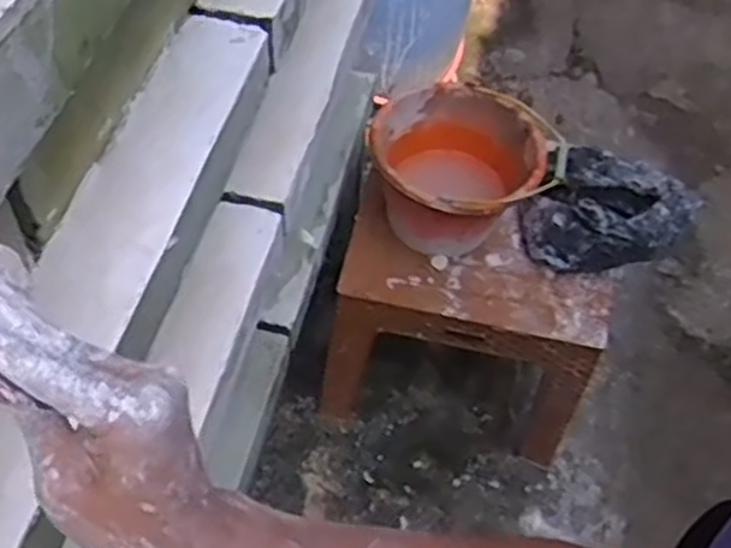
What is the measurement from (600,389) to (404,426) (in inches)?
16.78

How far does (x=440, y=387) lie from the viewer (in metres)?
1.788

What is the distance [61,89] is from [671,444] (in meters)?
1.586

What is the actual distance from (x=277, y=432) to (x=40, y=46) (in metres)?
1.352

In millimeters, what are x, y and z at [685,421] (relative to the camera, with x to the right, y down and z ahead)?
(669, 308, 1766)

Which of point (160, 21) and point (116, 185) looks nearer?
point (116, 185)

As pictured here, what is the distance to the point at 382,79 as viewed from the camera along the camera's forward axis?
82.06 inches

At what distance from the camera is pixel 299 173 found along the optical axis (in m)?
1.132

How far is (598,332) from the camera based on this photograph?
4.530 ft

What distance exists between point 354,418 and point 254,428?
23.19 inches

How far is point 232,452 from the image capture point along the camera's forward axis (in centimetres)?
114.7

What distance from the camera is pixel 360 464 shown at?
5.610 ft

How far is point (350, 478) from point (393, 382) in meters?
0.227

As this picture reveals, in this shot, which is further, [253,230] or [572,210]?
[572,210]

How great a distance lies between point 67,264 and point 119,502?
1.151ft

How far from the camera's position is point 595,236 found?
137.8cm

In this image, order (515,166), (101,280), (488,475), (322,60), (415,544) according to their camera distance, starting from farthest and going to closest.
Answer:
(488,475)
(515,166)
(322,60)
(101,280)
(415,544)

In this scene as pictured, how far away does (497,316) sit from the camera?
138.3 centimetres

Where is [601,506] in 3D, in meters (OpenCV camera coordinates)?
(0.471, 0.464, 1.683)

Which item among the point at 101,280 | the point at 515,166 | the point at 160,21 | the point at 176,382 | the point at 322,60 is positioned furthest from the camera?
the point at 515,166

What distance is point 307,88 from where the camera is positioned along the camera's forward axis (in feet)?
4.275

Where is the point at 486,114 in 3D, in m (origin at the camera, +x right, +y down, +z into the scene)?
(0.202, -0.266, 1.408)

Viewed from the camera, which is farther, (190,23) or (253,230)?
(253,230)
